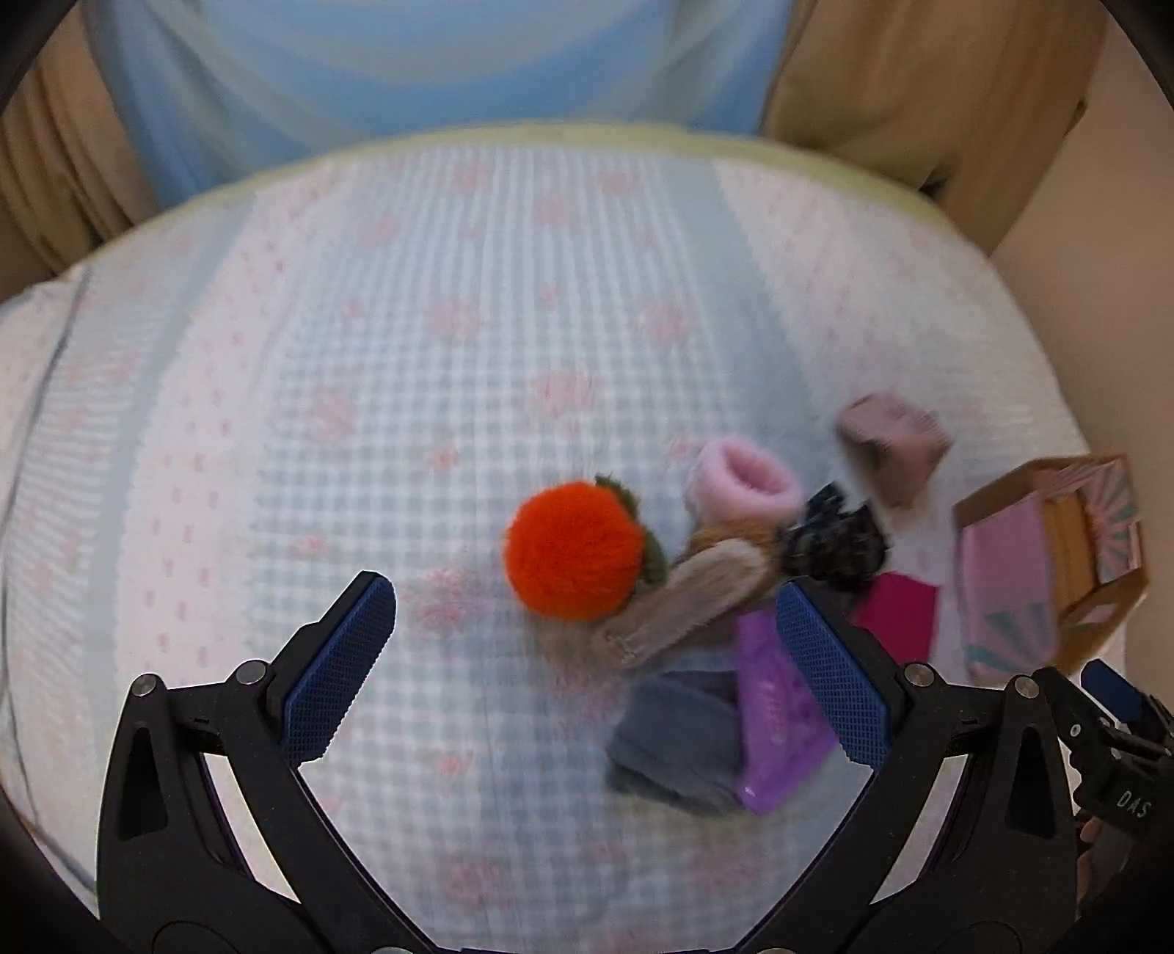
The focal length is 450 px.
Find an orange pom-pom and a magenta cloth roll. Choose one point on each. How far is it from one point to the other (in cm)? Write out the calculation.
Orange pom-pom: at (569, 547), depth ~ 21.3 cm
Magenta cloth roll: at (899, 613), depth ~ 23.5 cm
Gap across the image ~ 22.7 cm
Depth gap = 23.5 - 21.3 = 2.2 cm
Distance = sqrt(gap across the image**2 + depth gap**2) = sqrt(22.7**2 + 2.2**2) = 22.8 cm
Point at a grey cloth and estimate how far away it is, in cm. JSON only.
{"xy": [678, 742], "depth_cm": 18.0}
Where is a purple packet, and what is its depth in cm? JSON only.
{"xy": [777, 722], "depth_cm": 17.5}
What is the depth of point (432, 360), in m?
0.316
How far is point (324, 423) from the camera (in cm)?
28.6
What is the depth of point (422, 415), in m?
0.296
